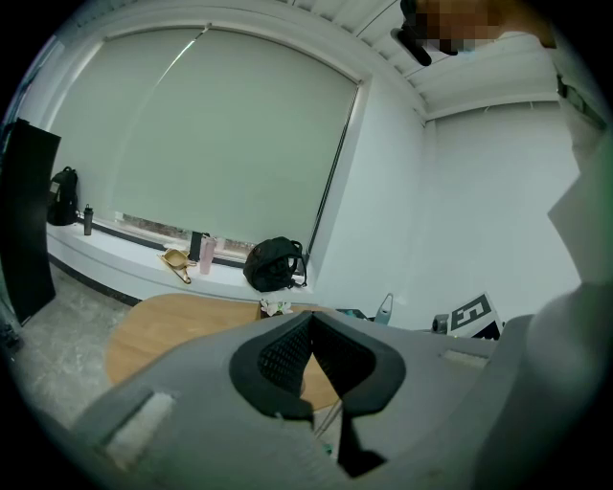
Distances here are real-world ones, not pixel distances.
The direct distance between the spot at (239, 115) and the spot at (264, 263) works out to 42.5 inches.
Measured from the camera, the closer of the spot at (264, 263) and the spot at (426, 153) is the spot at (264, 263).
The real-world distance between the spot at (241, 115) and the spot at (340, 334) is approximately 52.0 inches.
